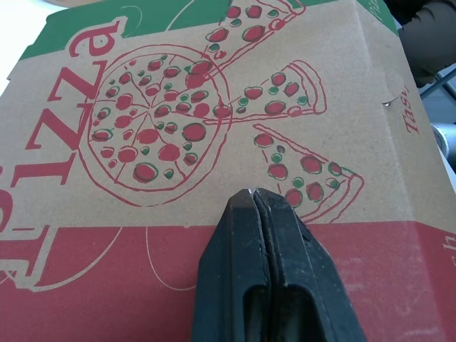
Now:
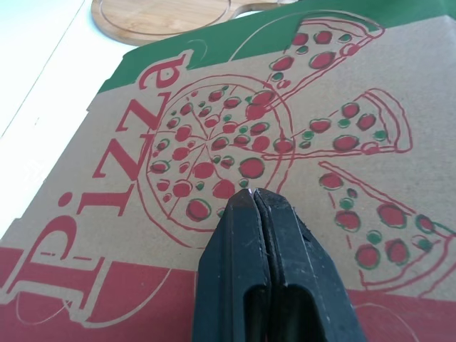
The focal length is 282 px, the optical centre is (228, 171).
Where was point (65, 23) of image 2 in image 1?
out of view
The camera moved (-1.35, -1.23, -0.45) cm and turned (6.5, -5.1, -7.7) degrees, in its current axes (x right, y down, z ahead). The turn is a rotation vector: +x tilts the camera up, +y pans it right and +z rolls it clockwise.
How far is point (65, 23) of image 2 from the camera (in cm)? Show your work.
Same point in image 1: out of view, so can't triangulate
Estimated depth ~ 31.0 cm
